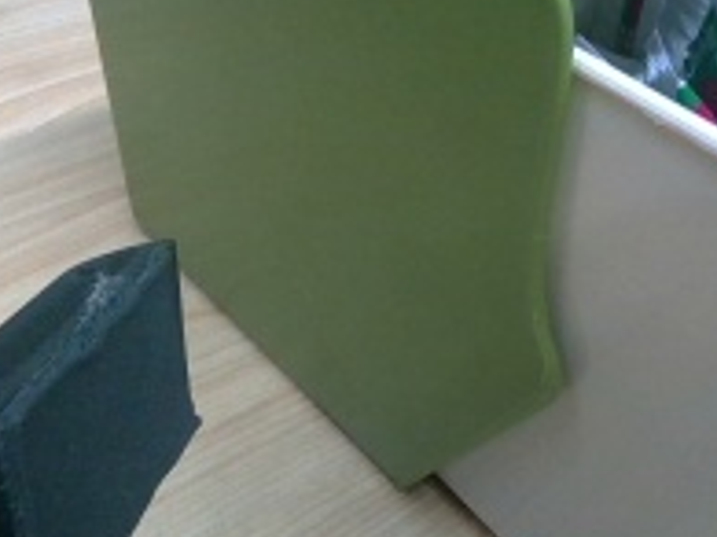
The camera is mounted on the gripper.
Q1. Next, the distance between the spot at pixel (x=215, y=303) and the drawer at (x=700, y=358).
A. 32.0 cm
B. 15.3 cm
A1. B

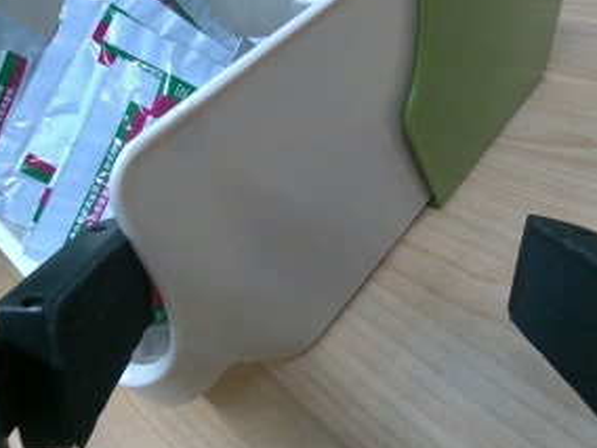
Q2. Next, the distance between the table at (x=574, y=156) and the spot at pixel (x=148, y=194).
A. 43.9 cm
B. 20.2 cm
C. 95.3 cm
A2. B

